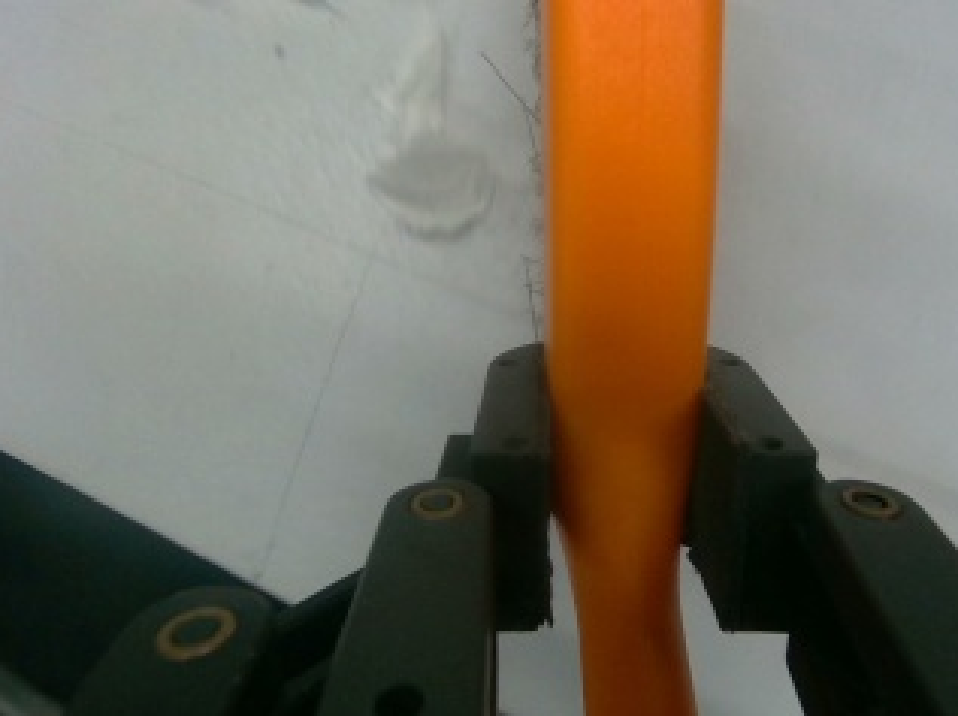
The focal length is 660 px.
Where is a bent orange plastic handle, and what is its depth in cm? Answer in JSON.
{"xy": [633, 49], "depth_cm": 7.9}
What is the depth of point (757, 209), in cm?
16.7
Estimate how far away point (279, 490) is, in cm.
19.7
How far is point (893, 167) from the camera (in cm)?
16.1
